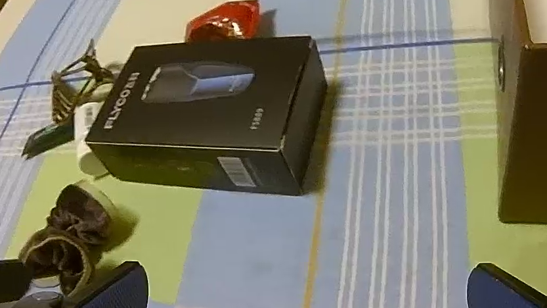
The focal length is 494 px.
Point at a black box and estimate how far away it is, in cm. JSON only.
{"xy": [210, 115], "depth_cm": 25.2}
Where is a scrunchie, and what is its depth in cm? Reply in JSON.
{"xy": [69, 240], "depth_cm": 22.5}
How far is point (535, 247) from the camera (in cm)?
21.1
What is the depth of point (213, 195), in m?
0.275
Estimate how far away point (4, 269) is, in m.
0.174
